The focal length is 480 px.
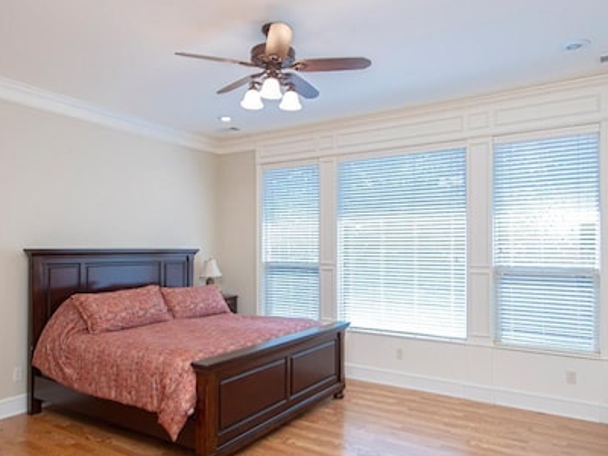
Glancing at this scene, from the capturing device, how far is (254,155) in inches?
237

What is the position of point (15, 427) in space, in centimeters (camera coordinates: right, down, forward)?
(-233, 161, 369)

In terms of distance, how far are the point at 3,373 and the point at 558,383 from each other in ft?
15.7

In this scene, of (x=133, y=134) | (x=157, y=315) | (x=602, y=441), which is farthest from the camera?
(x=133, y=134)

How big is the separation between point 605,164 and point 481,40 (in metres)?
1.63

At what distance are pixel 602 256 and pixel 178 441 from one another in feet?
11.9

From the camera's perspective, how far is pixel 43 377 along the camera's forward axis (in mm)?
3969

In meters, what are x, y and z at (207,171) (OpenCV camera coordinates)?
(-1.25, -0.73, 6.15)

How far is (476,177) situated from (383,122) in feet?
3.67

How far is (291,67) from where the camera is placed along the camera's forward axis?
300cm

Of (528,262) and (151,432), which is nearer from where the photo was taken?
(151,432)

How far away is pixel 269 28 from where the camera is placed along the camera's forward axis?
2953 mm

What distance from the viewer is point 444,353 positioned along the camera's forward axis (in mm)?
4709

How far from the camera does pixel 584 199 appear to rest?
414 centimetres

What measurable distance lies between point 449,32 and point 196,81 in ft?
6.62

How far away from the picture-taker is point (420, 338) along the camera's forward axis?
15.9 ft

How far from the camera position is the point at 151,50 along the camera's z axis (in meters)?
3.42

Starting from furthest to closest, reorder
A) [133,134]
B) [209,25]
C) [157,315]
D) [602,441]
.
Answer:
[133,134], [157,315], [602,441], [209,25]

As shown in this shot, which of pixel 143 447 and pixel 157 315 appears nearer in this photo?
pixel 143 447

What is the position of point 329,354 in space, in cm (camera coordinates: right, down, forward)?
(23, 118, 440)

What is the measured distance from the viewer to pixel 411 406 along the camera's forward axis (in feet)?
14.1

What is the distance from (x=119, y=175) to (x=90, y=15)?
7.59ft

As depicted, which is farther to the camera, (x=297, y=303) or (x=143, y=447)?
(x=297, y=303)
